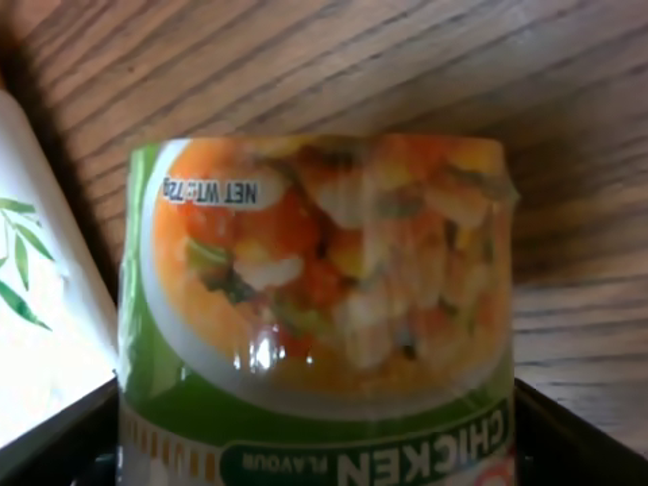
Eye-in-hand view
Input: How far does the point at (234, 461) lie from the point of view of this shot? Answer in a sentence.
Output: From the lens, the point at (234, 461) is about 6.1 cm away.
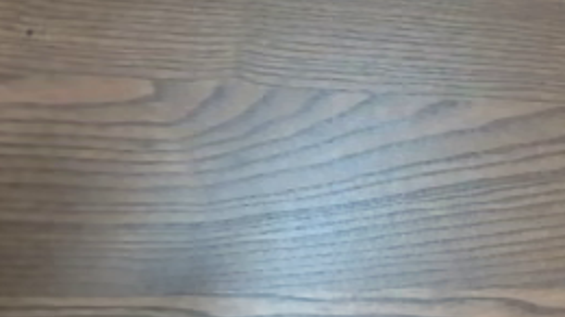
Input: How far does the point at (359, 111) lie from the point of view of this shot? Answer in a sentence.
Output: From the lens, the point at (359, 111) is about 43.4 cm away.
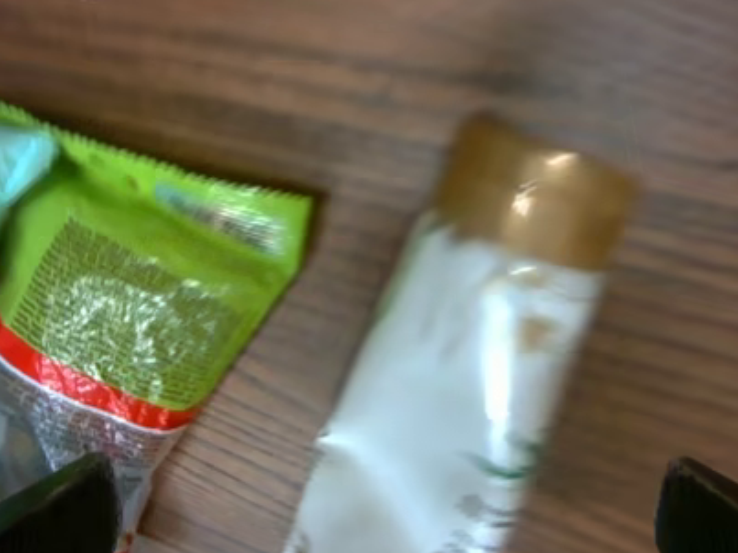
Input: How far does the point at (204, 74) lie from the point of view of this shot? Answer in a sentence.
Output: From the lens, the point at (204, 74) is about 19.0 cm away.
